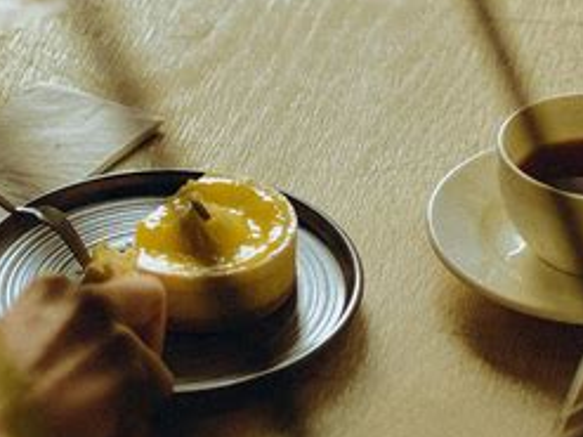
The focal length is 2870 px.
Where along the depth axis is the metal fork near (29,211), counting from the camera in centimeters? I'd say 139 centimeters.
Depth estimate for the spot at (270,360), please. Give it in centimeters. Maybe 132 centimeters.
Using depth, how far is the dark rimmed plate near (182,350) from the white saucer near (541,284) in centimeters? Straight line: 17 centimeters.
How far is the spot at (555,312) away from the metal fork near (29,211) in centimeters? Estimated: 26 centimeters.
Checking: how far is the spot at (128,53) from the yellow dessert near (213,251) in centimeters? I get 26 centimeters.
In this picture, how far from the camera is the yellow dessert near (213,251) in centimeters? It's roughly 133 centimeters from the lens.
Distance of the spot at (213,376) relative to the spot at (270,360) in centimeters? Somewhere around 3 centimeters.
